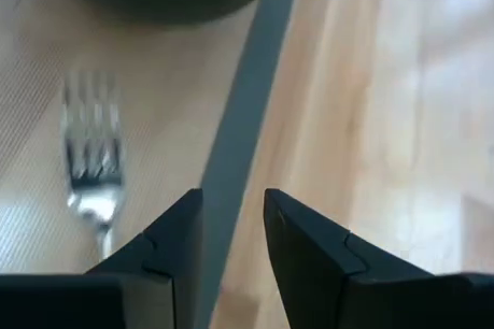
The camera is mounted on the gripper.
hand lateral shift for the silver fork at (90, 122): 0.066 metres left
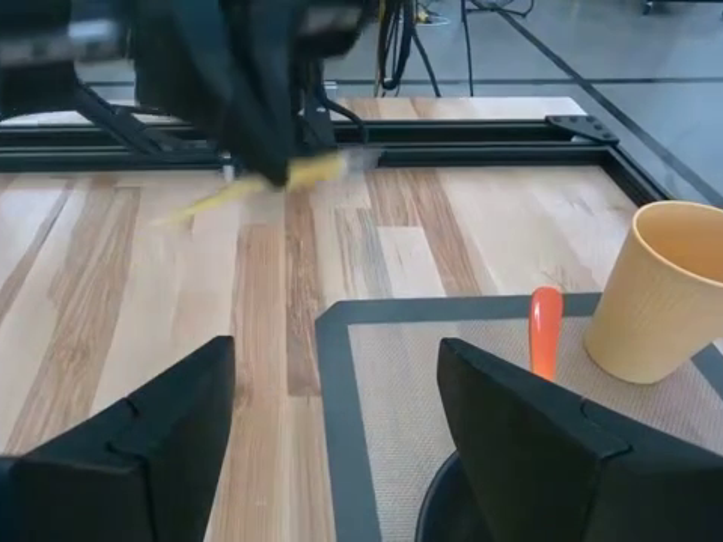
hand lateral shift for the cup at (690, 280): 0.206 metres right
